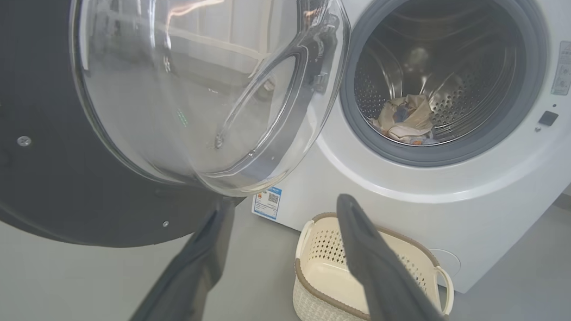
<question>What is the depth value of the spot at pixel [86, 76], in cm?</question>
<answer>17.4</answer>
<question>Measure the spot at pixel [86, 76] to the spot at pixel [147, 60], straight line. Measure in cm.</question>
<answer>4.0</answer>
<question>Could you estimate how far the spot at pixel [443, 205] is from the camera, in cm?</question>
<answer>51.9</answer>
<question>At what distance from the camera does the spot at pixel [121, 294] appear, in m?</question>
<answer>0.506</answer>
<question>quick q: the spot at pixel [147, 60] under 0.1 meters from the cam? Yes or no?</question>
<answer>no</answer>
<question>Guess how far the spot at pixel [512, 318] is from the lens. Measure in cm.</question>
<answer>58.8</answer>
